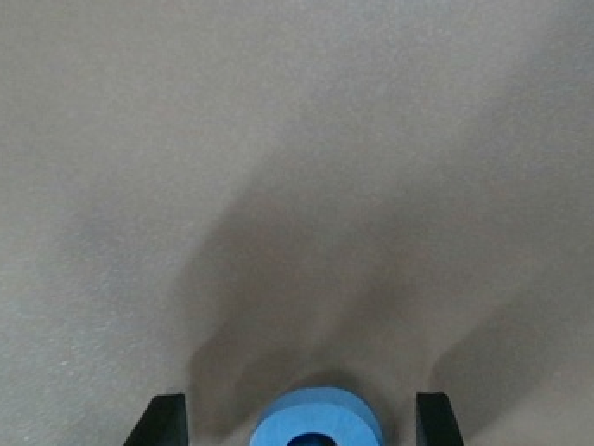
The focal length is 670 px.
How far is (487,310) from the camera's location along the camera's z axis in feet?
0.511

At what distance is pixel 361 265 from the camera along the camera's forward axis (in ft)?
0.516

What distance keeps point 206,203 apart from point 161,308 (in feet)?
0.093

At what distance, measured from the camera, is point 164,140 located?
157 millimetres

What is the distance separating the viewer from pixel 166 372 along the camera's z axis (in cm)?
16.8

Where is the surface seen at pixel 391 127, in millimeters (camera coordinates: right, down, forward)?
(22, -22, 150)

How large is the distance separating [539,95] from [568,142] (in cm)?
1.3

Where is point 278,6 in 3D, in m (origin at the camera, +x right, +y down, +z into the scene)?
(-0.004, -0.049, 0.148)

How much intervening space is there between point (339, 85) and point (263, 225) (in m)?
0.037

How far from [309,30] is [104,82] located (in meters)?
0.049

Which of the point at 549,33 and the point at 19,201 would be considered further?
the point at 19,201

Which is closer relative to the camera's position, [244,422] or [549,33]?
[549,33]

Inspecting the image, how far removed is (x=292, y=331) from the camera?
162 millimetres

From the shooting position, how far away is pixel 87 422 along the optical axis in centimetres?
17.3

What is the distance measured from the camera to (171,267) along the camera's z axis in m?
0.163

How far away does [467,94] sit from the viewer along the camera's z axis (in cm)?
14.7

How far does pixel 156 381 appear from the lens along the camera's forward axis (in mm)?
169

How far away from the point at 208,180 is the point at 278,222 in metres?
0.019

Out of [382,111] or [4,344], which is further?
[4,344]

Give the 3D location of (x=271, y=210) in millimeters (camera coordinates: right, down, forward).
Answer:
(-6, -3, 157)

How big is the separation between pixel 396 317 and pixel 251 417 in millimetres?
44
